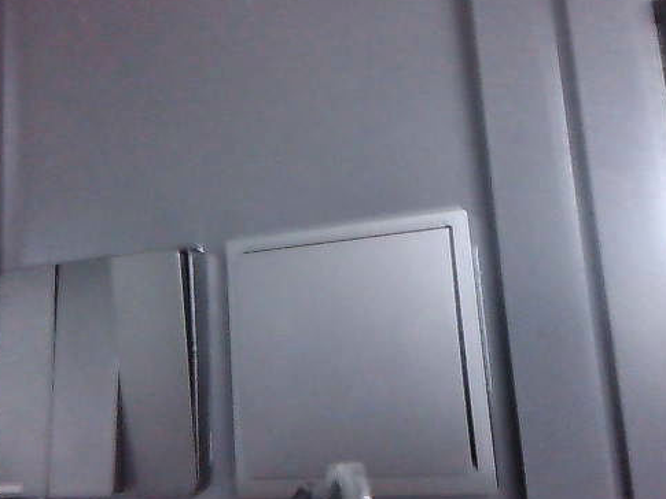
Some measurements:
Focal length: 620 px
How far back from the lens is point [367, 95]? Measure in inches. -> ~8.8 inches
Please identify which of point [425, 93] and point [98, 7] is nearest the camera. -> point [425, 93]
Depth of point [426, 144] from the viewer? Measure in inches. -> ~8.4 inches
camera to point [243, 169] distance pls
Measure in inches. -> ~9.4 inches
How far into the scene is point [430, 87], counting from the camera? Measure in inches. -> ~8.4 inches
